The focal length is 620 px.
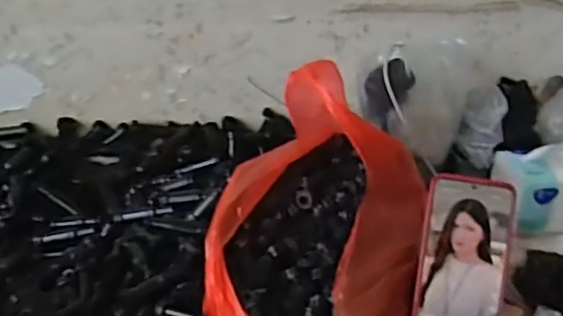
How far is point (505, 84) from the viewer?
0.947 meters

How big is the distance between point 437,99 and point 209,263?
15.75 inches

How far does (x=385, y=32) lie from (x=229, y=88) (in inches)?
8.97

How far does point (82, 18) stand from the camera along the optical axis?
79.7cm

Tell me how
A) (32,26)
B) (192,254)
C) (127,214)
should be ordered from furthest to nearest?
(32,26)
(127,214)
(192,254)

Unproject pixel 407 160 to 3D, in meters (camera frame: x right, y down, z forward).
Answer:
(0.130, 0.003, 0.640)

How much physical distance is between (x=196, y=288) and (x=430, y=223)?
229mm

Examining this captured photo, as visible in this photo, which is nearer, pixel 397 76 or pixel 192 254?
pixel 192 254

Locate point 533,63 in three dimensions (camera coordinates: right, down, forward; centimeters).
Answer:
(38.0, -14.2, 92.7)

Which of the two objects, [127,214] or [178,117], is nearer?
[127,214]

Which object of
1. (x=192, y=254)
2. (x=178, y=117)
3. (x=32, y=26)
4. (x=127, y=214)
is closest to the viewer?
(x=192, y=254)

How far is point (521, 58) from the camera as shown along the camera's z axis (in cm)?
91.8

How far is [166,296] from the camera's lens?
589 mm

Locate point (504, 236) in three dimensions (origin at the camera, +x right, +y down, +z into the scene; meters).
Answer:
(0.202, 0.071, 0.553)

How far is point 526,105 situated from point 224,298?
1.891ft

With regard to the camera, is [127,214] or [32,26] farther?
[32,26]

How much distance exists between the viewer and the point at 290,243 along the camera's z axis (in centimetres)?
60.6

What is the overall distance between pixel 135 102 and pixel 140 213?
0.209 m

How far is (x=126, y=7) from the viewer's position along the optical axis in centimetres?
79.7

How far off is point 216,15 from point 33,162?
29.8 centimetres

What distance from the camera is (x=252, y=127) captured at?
896 millimetres

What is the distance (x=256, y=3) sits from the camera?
0.817 meters

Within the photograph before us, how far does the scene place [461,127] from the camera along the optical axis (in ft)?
2.730
